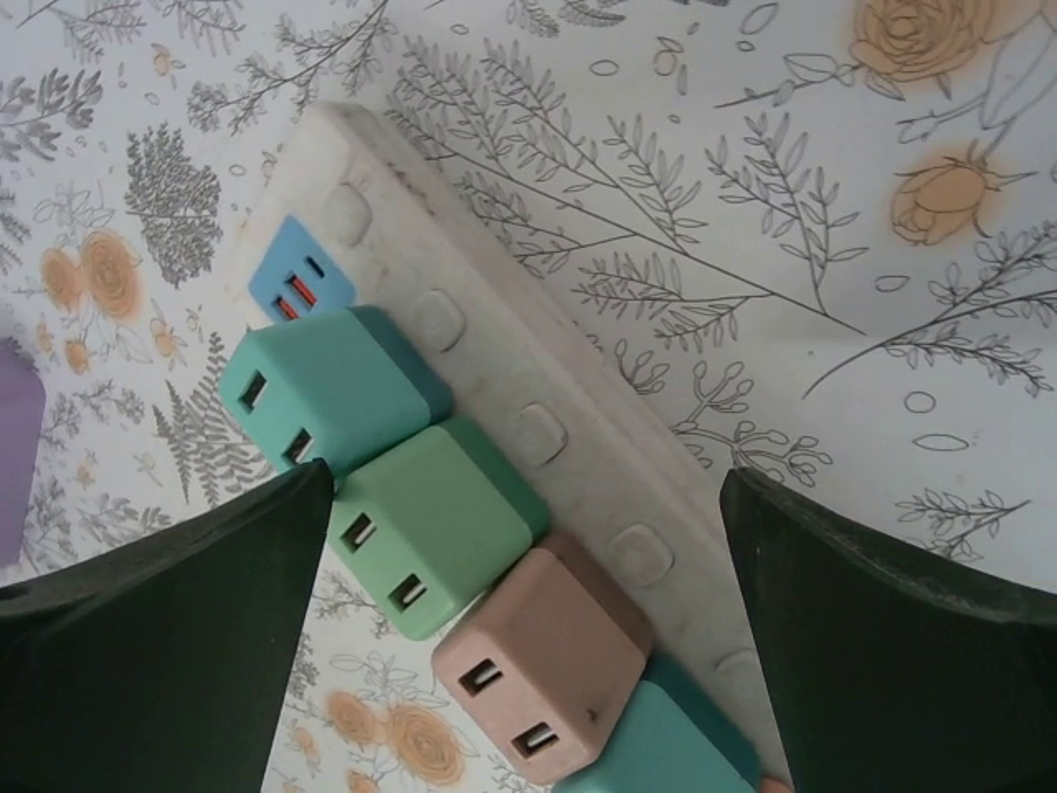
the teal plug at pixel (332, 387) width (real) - 5cm.
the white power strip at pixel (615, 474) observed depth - 16cm.
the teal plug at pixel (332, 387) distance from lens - 15cm.
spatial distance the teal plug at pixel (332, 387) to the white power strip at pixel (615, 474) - 7cm.
